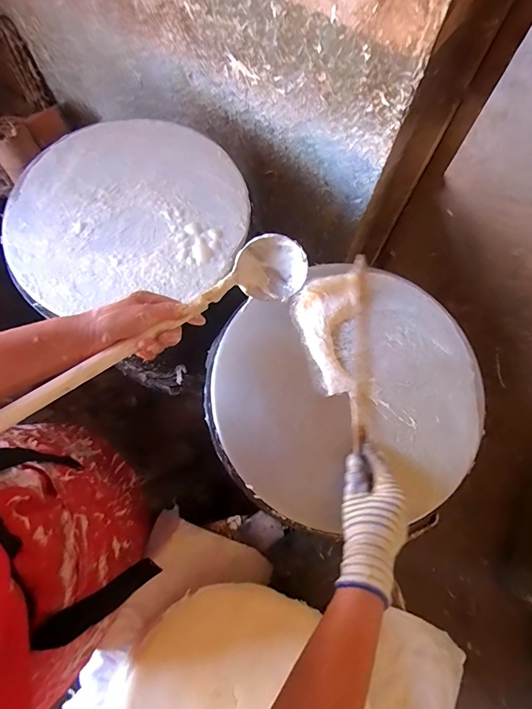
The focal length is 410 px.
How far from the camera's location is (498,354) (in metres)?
1.462

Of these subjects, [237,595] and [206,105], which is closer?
[237,595]

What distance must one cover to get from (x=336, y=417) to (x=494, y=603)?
1132 millimetres

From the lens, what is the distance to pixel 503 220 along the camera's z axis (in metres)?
1.672

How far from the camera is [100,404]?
142.5 centimetres

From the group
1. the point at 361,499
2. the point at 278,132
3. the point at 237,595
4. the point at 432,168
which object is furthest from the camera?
the point at 432,168

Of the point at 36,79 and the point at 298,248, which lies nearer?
the point at 298,248

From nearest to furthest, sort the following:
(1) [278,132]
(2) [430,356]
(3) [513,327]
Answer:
(2) [430,356]
(1) [278,132]
(3) [513,327]

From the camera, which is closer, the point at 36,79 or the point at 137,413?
the point at 36,79

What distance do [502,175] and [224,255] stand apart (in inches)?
64.66

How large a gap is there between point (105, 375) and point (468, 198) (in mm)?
1590

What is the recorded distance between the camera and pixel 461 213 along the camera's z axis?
1656mm

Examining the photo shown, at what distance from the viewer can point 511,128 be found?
1748mm

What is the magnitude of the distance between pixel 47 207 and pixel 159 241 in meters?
0.200

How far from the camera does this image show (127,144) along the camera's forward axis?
2.311 feet

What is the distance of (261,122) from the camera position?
74.8 cm

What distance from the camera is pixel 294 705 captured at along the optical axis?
0.344 metres

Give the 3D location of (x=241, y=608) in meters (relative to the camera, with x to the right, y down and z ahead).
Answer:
(-0.039, 0.395, 0.633)

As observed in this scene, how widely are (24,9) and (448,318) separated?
1150 mm

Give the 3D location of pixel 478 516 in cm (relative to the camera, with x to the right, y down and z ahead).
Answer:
(65.4, 49.7, 124.6)

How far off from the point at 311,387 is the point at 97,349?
281 millimetres

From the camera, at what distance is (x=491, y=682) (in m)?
1.185

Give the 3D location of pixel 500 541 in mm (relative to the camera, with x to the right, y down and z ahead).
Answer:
(716, 573, 1238)
